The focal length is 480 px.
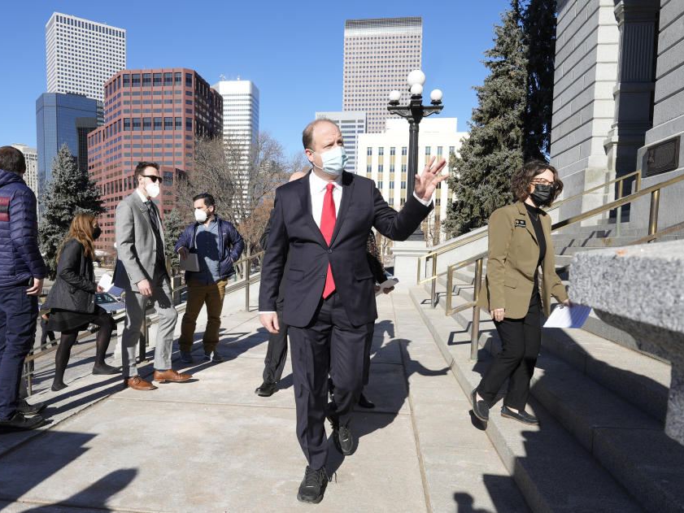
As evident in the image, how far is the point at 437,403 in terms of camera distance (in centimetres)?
418

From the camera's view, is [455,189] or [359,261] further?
[455,189]

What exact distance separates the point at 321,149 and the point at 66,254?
10.5 feet

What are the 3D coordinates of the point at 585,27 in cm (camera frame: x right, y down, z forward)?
(614, -579, 1220)

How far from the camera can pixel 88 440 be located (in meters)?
3.34

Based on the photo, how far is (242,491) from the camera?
8.93ft

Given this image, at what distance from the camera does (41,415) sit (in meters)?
3.79

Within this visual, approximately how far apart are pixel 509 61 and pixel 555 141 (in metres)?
12.3

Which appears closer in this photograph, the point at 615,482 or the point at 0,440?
the point at 615,482

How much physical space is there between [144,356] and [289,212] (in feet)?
11.7

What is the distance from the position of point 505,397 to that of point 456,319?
3710 mm

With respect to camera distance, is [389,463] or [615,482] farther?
[389,463]

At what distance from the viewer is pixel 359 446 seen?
337 centimetres

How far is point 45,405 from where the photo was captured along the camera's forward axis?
151 inches

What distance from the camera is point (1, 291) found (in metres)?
3.39

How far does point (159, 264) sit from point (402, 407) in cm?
263

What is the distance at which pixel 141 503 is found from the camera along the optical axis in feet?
8.40

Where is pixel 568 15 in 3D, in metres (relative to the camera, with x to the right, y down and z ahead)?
(6.29, -6.73, 13.44)

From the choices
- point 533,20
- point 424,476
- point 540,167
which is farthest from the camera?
point 533,20

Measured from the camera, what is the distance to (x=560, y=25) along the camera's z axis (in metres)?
14.1

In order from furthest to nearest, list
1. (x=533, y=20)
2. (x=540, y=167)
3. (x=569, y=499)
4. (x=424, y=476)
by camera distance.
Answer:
(x=533, y=20)
(x=540, y=167)
(x=424, y=476)
(x=569, y=499)

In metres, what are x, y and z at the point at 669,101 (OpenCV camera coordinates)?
(5.63, -2.67, 8.35)

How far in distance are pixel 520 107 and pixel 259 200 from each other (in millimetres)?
21033
